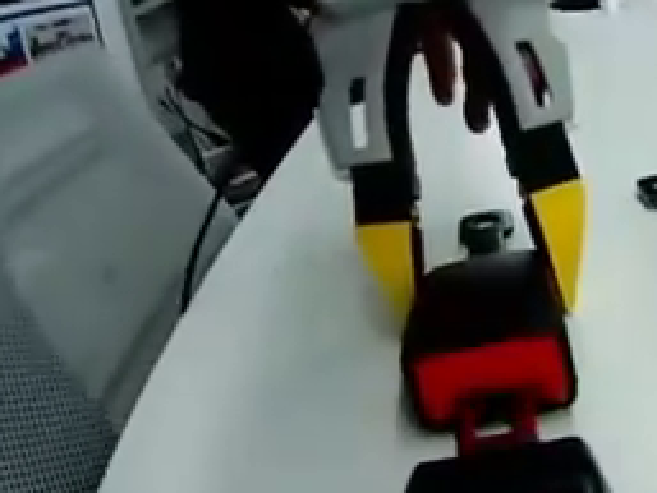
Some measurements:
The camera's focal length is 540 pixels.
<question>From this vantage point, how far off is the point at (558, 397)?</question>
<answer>roughly 14.3 cm</answer>
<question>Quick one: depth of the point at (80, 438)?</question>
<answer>roughly 23.0 cm</answer>
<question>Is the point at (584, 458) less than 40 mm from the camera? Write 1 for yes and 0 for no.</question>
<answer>0</answer>
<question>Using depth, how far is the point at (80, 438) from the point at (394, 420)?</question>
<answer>roughly 15.9 cm</answer>
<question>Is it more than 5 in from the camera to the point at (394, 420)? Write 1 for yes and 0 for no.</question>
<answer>1</answer>
